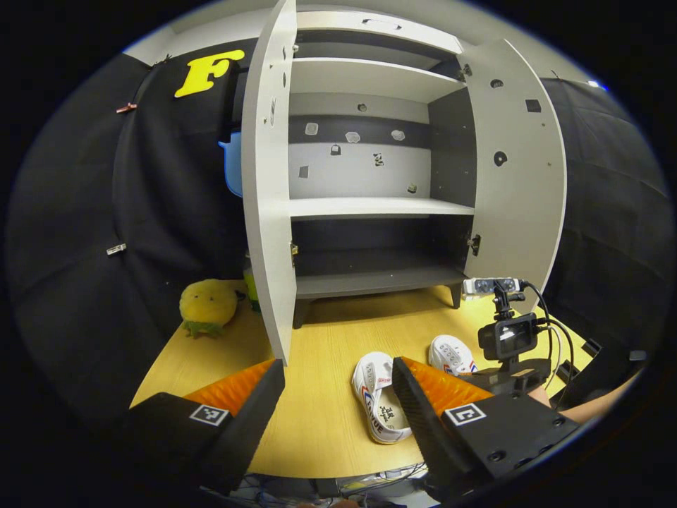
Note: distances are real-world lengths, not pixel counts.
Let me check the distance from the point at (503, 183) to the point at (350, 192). Around 46.1cm
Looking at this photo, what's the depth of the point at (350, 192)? Around 69.8cm
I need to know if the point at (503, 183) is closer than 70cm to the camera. Yes
